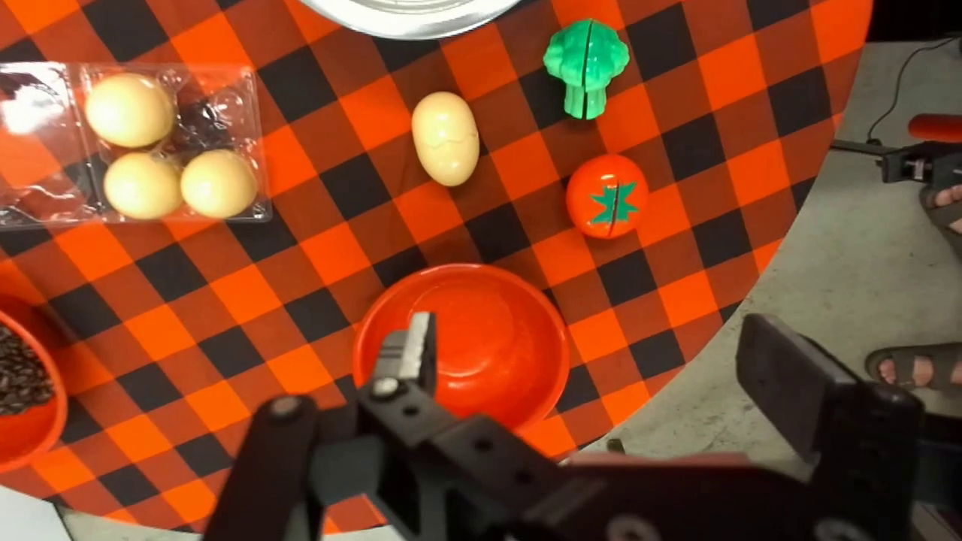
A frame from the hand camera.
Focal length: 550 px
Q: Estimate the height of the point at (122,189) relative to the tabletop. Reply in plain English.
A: Its height is 3.8cm.
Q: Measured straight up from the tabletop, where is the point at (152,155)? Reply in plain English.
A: It's 1.9cm up.
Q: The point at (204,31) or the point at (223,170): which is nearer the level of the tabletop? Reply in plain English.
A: It's the point at (204,31).
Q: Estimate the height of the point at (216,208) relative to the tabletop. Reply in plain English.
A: It's 5.0cm up.
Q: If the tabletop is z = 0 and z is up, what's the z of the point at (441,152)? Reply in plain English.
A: It's 4.6cm up.
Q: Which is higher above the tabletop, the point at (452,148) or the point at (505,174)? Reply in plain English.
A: The point at (452,148) is higher.
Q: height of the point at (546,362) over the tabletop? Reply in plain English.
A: Its height is 3.4cm.
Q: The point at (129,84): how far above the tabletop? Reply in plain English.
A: Its height is 2.9cm.
